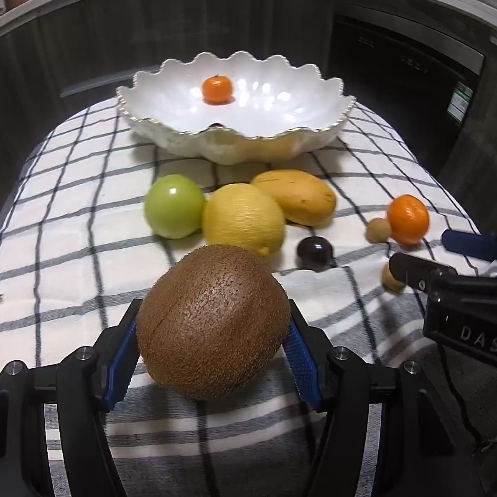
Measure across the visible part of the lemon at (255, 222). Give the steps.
Real span ≈ 5.5 cm
Edge pixels: (204, 206), (285, 232)
Span in the image = √((285 − 204)² + (232 − 206)²) = 85 px
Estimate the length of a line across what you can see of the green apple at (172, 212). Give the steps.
Real span ≈ 4.9 cm
Edge pixels: (167, 239), (181, 174)
Span in the image = √((181 − 167)² + (239 − 174)²) = 66 px
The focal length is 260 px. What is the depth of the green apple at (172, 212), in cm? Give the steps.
Depth = focal length × real span ÷ span in the image = 260 × 4.9 ÷ 66 = 19.3 cm
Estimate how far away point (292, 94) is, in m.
0.33
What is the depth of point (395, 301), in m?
0.16
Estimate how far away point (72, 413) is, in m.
0.05
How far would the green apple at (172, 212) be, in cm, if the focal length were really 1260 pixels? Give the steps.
Depth = focal length × real span ÷ span in the image = 1260 × 4.9 ÷ 66 = 93.5 cm
